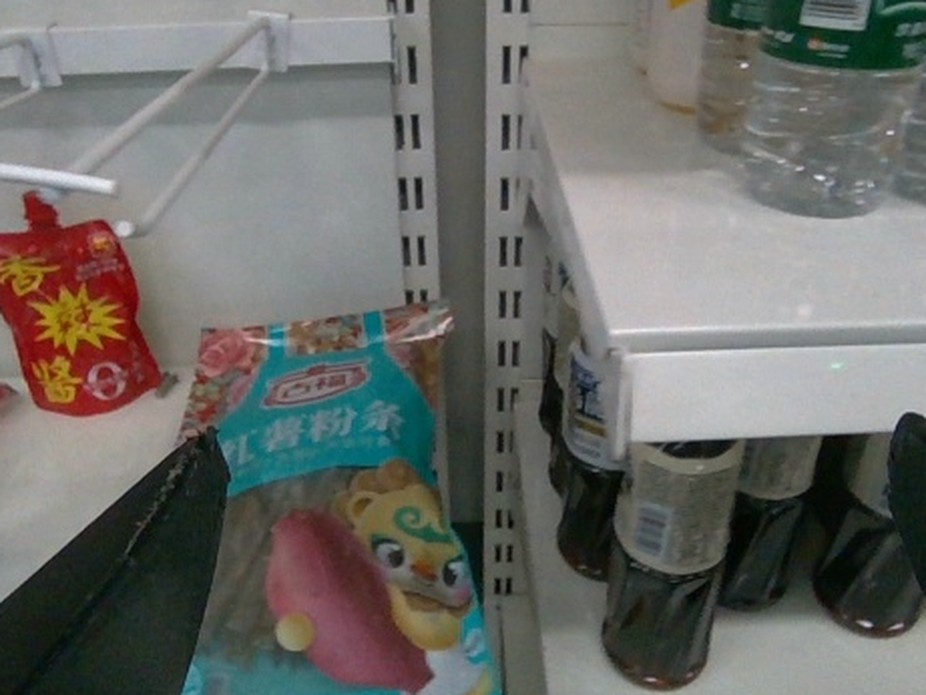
The sideways and vertical offset from the gripper's axis to the teal noodle packet located at (344, 639) is seven centimetres to the left and twenty-seven centimetres down.
Counting only the direction the gripper points, the teal noodle packet located at (344, 639) is ahead of the jaw tips by seventeen centimetres.
